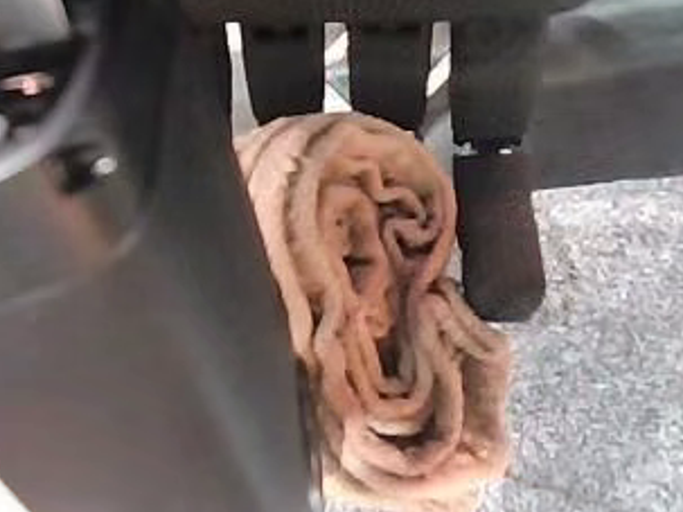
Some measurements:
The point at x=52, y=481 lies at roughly 8 centimetres from the camera.
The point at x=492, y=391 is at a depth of 11 centimetres.
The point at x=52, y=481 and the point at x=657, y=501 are 45 centimetres apart.
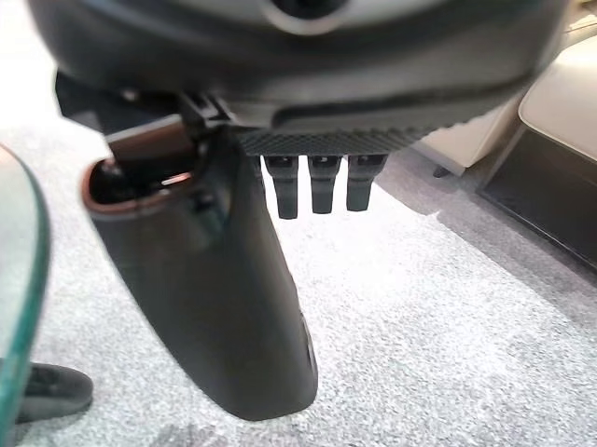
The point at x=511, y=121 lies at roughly 61 centimetres from the camera.
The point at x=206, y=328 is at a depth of 7 centimetres.
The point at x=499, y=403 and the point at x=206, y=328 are 54 centimetres apart.
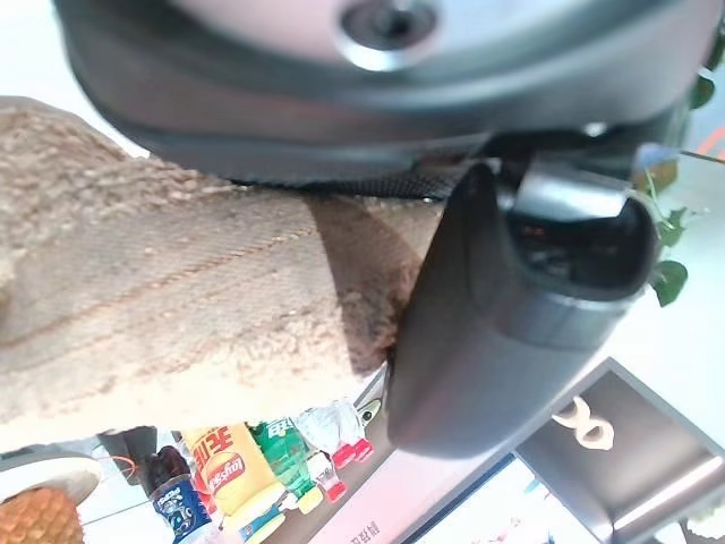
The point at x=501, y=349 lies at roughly 6 centimetres from the camera.
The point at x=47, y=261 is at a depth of 9 centimetres.
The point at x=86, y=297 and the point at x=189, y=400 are 4 centimetres apart.
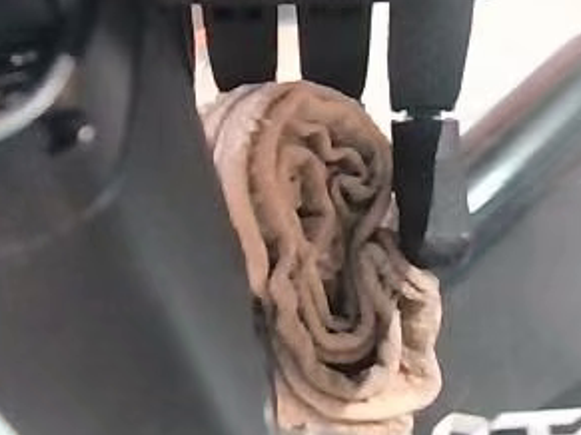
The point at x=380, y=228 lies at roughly 11 centimetres from the camera.
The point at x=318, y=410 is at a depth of 10 centimetres.
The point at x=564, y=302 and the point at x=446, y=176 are 7 centimetres apart.
